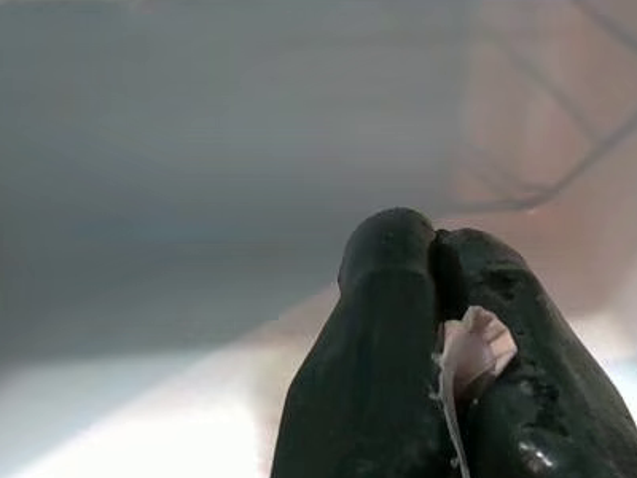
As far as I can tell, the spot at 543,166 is thirty-two centimetres from the camera.
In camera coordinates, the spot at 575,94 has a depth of twenty-nine centimetres.
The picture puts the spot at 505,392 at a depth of six centimetres.
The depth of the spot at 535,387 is six centimetres.
